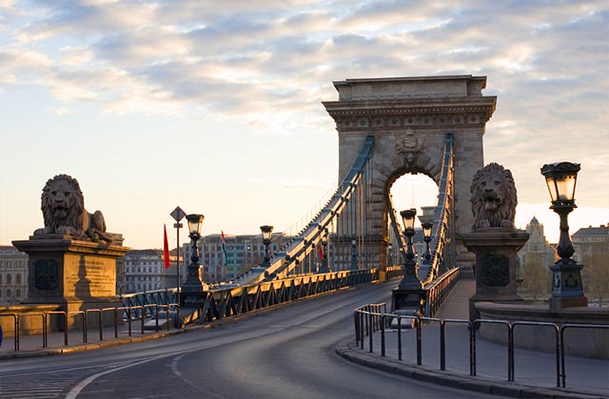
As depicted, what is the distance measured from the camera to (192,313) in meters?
33.4

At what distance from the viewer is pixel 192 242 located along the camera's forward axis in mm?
35219

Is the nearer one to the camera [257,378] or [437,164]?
[257,378]

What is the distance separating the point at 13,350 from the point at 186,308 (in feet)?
35.7

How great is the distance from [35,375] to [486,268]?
1359cm

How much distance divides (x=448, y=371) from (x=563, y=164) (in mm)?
5063

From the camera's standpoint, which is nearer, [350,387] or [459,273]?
[350,387]

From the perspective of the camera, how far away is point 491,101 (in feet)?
259

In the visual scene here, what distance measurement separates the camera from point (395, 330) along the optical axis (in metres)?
27.6

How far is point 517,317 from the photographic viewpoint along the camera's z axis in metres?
21.0

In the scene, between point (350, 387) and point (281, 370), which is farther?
point (281, 370)

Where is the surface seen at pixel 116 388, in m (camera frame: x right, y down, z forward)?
(-2.87, 2.88, 16.09)

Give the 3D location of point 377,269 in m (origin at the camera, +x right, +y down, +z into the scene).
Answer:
(5.14, 4.94, 74.44)

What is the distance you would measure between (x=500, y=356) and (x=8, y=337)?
1350 cm

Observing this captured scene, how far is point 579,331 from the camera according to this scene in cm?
1841

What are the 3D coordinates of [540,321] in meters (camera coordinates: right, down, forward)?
(4.47, 2.31, 19.94)

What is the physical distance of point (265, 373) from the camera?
18.2m

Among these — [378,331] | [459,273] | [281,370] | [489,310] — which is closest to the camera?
[281,370]

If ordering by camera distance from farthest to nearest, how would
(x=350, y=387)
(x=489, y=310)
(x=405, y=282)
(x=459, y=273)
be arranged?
(x=459, y=273)
(x=405, y=282)
(x=489, y=310)
(x=350, y=387)

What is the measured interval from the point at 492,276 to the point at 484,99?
5293 cm

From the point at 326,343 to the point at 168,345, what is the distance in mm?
3951

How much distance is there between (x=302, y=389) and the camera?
51.8 feet

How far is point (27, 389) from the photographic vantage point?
52.6 ft
